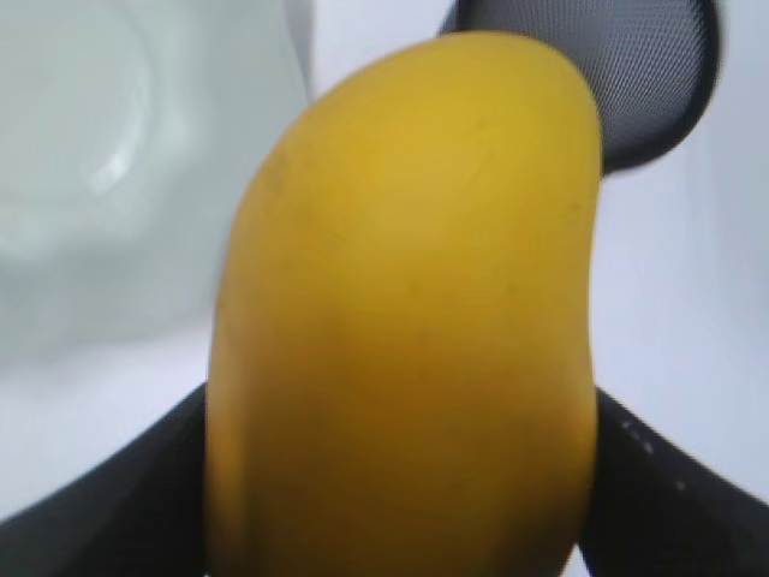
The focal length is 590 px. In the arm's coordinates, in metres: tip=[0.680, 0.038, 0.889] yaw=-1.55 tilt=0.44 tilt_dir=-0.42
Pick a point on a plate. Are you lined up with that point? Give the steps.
Plate: at (108, 170)
Where the gripper would land: (334, 365)
Offset right in the image: about -0.082 m
Offset up in the image: about 0.074 m
Image right, in the arm's axes = (cos(yaw), sin(yaw)) = (cos(-1.55), sin(-1.55)) = (0.021, -1.000)
Image up, in the arm's axes = (-sin(yaw), cos(yaw)) = (1.000, 0.021)
Move = offset right * image right + offset up * image up = -0.082 * (0.021, -1.000) + 0.074 * (1.000, 0.021) = (0.072, 0.084) m
Goal = tip + move = (0.680, 0.038) + (0.072, 0.084) = (0.752, 0.122) m
Length of the move = sqrt(0.072^2 + 0.084^2) = 0.111 m
Lined up (within 0.02 m)? 0.111 >= 0.02, so no
